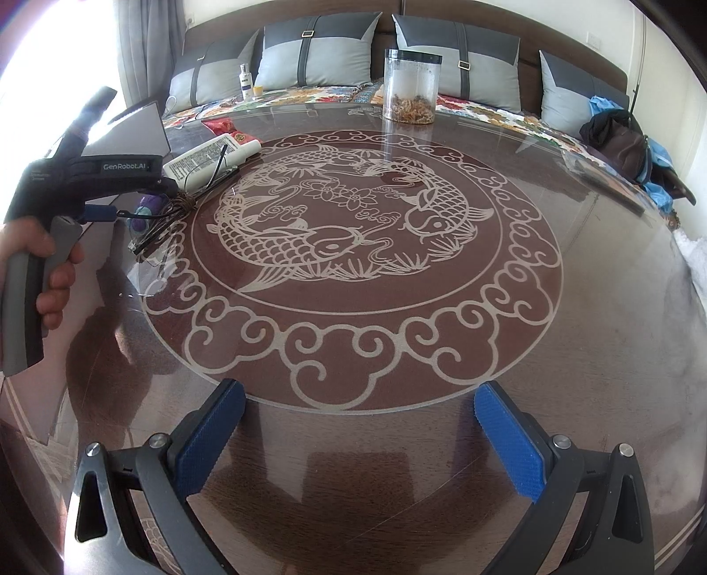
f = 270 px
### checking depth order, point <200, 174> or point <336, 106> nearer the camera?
point <200, 174>

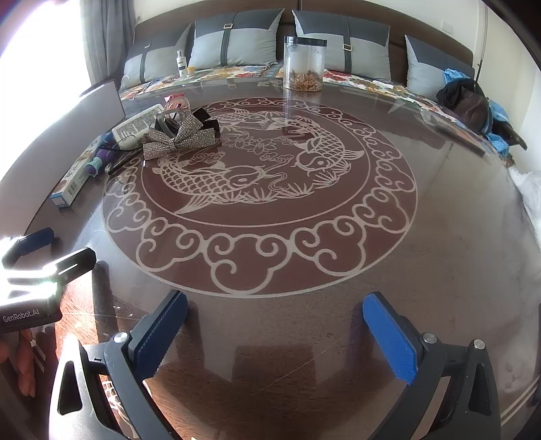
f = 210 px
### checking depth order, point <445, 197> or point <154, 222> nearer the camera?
point <154, 222>

